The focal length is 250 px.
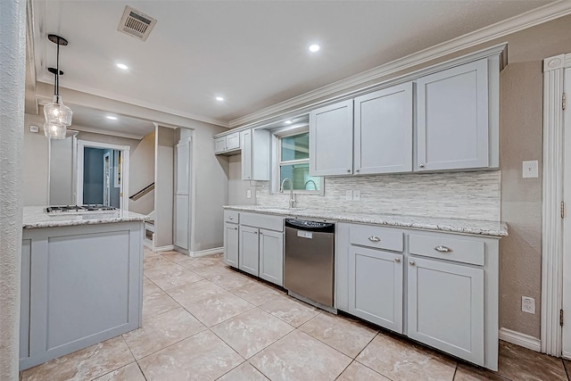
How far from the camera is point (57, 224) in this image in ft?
5.47

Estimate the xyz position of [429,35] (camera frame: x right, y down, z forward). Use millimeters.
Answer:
(1239, -1335, 2152)

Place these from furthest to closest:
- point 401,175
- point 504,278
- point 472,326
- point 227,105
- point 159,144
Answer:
point 159,144, point 227,105, point 401,175, point 504,278, point 472,326

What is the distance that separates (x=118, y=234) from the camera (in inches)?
77.6

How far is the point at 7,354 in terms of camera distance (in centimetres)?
45

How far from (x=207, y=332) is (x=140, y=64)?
2750 mm

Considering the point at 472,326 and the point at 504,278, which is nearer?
the point at 472,326

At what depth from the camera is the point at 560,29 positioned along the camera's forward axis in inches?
71.5

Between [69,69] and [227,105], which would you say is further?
[227,105]

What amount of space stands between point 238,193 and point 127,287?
2.73m

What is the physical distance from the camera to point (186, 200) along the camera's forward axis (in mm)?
4465

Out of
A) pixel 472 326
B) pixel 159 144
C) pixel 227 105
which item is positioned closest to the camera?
pixel 472 326

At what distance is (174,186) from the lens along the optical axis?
4844mm

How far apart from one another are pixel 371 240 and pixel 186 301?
77.0 inches

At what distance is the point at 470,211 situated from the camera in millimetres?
2107

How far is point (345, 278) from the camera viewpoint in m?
2.25

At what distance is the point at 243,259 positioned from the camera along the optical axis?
132 inches

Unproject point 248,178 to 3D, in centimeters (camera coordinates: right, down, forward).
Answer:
(-58, -19, 390)

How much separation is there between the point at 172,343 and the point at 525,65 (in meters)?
3.44

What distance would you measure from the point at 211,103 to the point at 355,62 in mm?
2211

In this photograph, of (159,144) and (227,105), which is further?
(159,144)

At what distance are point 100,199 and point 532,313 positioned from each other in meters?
8.95

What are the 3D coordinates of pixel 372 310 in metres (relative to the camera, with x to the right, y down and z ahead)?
(0.72, 1.00, 2.07)
